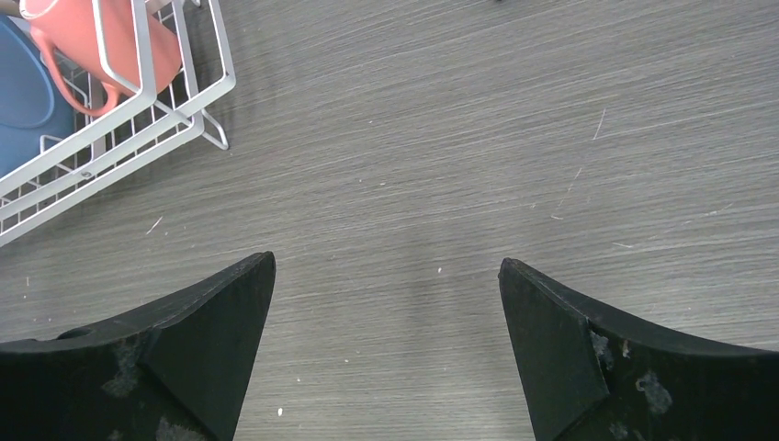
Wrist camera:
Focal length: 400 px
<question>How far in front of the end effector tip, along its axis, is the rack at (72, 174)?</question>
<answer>189 millimetres</answer>
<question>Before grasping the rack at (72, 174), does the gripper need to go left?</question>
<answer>yes</answer>
